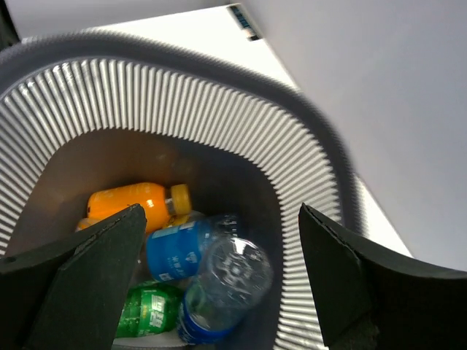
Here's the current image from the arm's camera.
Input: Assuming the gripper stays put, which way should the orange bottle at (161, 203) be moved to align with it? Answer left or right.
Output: right
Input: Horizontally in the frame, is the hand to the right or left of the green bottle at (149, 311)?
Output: right
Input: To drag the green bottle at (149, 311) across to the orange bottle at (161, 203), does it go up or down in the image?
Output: up
